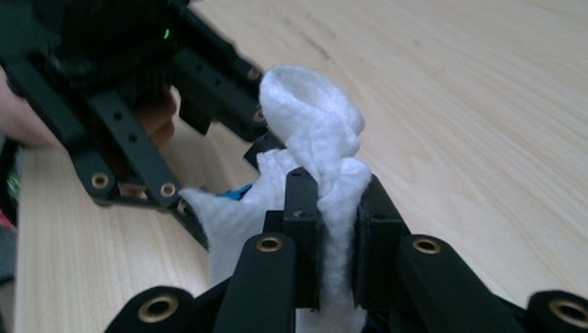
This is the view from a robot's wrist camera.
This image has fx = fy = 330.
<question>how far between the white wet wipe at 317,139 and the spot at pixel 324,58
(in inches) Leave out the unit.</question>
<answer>8.9</answer>
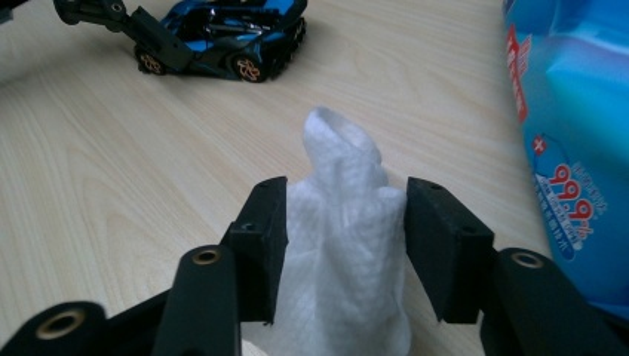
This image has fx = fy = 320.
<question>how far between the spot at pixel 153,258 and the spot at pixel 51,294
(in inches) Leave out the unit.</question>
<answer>2.2</answer>
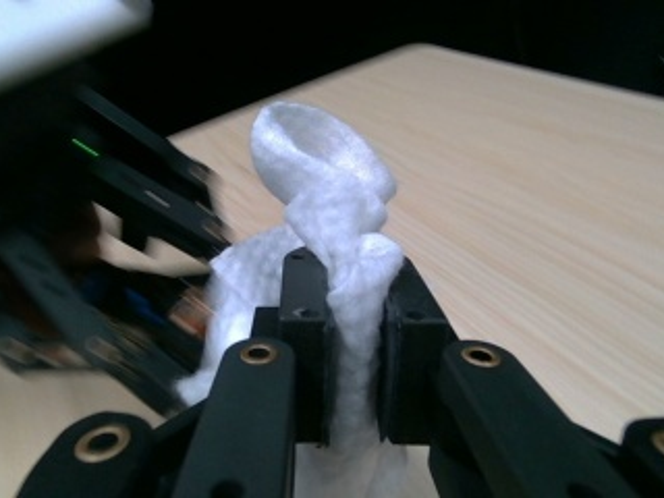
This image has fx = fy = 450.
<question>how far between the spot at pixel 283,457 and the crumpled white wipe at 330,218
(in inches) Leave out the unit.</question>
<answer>2.1</answer>
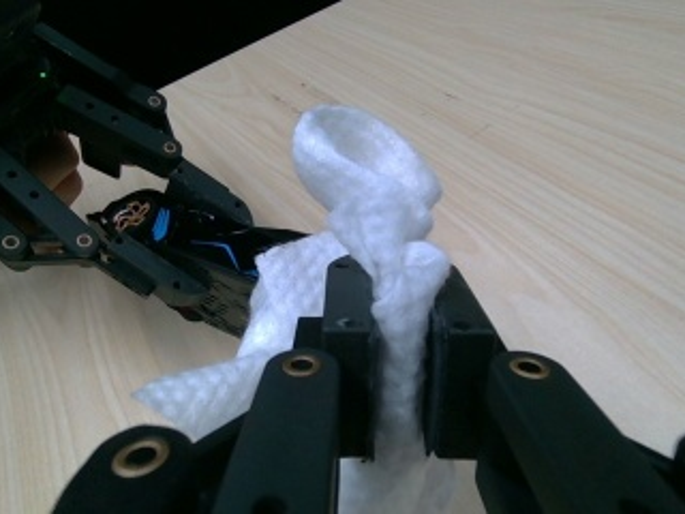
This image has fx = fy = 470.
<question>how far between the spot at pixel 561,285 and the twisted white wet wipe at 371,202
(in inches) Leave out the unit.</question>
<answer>5.5</answer>
